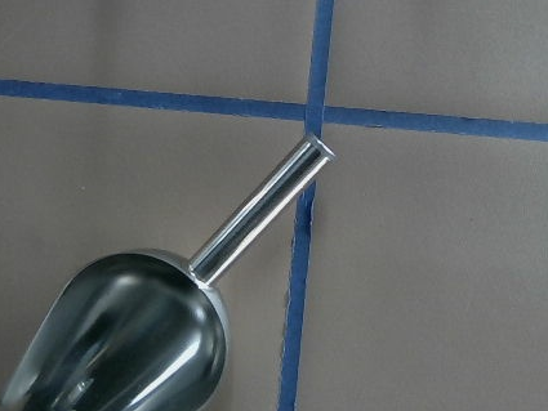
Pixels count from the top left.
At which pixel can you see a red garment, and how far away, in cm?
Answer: not visible
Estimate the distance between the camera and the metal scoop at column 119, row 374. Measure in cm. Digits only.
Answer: 32.6
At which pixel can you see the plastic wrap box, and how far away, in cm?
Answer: not in view
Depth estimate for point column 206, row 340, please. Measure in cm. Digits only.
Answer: 32.0
